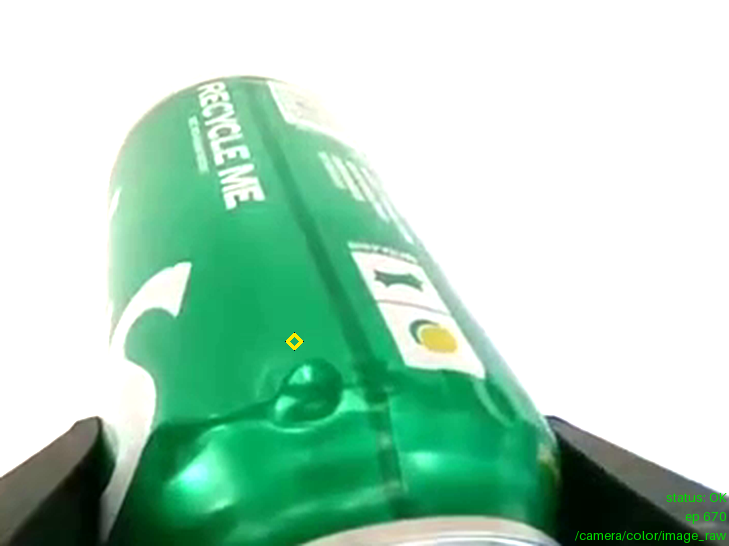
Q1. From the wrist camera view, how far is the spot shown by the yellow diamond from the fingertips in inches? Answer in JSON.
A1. {"value_in": 1.4}

